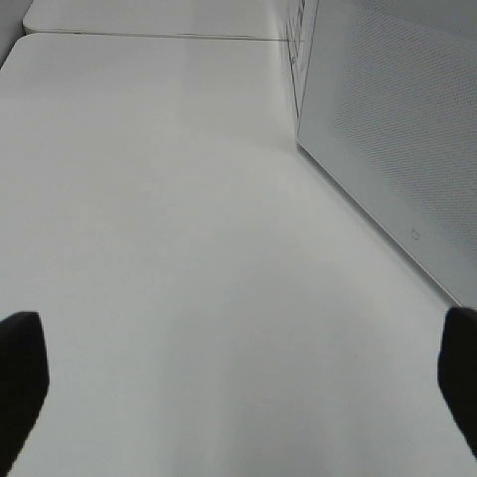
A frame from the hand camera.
Please tell me how far I should go up or down in the gripper's own frame to center on the microwave at (430, 101). Report lengths in cm. Answer: up 2.5 centimetres
Need depth of the microwave at (430, 101) from the camera. Report lengths in cm. Answer: roughly 34.7 centimetres
Should you shift left or right to be lined up with the microwave at (430, 101)? Answer: right
